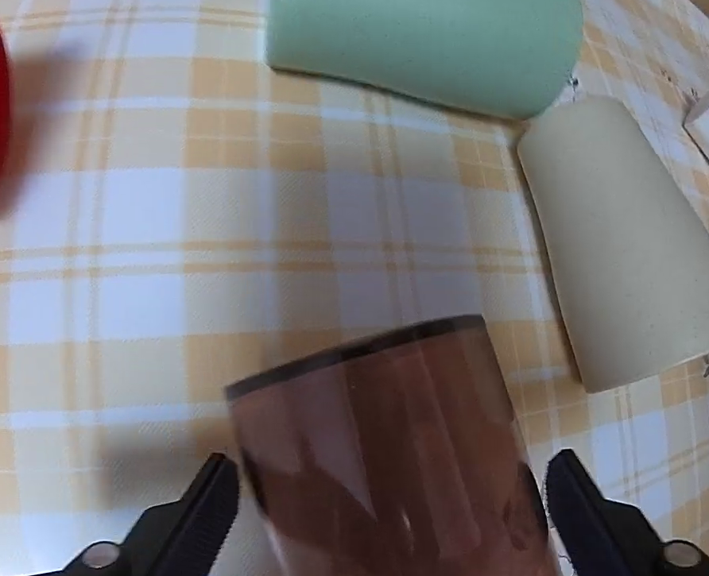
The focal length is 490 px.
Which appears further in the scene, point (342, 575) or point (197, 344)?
point (197, 344)

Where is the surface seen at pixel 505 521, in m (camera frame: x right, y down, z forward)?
(0.029, 0.045, 0.084)

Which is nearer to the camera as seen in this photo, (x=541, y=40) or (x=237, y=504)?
(x=237, y=504)

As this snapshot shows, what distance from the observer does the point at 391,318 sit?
0.534 feet

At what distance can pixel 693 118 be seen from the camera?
11.07 inches

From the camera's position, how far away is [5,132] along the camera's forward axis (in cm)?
12.6

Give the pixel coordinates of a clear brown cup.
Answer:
(401,530)

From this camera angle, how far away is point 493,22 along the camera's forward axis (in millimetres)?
143

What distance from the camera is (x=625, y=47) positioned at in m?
0.294

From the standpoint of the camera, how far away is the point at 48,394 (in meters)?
0.118

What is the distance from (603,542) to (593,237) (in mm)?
113

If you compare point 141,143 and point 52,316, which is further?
point 141,143

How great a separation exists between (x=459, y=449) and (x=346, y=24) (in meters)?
0.130

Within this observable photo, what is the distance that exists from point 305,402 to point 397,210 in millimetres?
103

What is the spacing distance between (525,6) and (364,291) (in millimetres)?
115

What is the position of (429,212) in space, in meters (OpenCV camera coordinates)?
(0.028, -0.028, 0.180)

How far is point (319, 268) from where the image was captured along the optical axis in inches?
6.24

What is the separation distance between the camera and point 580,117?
163 millimetres
